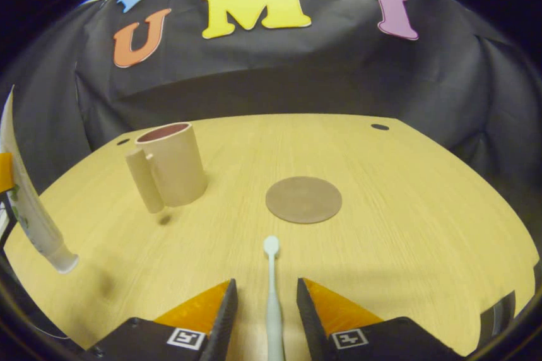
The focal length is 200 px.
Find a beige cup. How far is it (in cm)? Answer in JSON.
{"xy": [170, 163], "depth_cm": 21.1}
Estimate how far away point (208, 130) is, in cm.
53.6
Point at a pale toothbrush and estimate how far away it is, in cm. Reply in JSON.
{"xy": [273, 314], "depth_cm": 12.4}
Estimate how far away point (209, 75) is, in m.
0.543
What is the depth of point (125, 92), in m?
0.583
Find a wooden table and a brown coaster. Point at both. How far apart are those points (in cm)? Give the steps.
Wooden table: pixel (419, 213), depth ~ 19.6 cm
Brown coaster: pixel (303, 199), depth ~ 23.8 cm
Difference across the image ~ 14.4 cm
Depth difference = 23.8 - 19.6 = 4.2 cm
Total distance = sqrt(difference across the image**2 + depth difference**2) = sqrt(14.4**2 + 4.2**2) = 15.0 cm
